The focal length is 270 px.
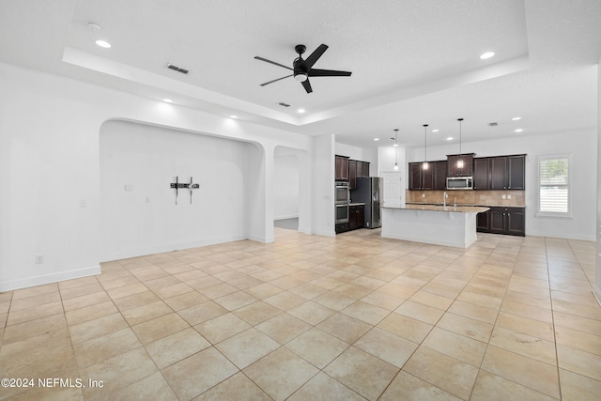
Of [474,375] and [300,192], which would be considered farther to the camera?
[300,192]

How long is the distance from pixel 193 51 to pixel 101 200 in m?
3.24

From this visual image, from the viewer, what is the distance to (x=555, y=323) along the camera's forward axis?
2723 mm

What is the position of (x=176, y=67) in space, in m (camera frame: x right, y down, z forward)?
(-1.87, -2.01, 4.01)

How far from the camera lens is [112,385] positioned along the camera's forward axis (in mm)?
1874

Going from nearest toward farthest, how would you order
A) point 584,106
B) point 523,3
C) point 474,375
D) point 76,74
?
1. point 474,375
2. point 523,3
3. point 76,74
4. point 584,106

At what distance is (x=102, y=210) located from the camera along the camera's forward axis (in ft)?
16.0

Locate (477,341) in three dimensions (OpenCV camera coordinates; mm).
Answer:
(1598, 1272, 2406)

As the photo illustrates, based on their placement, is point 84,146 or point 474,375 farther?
point 84,146

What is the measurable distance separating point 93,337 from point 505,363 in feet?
11.7

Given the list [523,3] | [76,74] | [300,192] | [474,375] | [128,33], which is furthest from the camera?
[300,192]

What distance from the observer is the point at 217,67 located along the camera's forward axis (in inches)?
158

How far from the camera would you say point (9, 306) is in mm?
3117

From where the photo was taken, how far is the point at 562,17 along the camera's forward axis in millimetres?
2473

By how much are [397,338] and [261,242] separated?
479 centimetres

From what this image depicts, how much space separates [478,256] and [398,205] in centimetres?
469

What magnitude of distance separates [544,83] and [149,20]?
544 cm

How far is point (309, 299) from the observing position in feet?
10.9

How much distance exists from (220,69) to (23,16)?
2.10 meters

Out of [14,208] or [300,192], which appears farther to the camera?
[300,192]

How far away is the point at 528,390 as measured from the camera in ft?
5.97

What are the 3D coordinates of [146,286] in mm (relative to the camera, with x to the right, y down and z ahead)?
(-2168, 1213, 3740)

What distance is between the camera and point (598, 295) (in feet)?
10.5
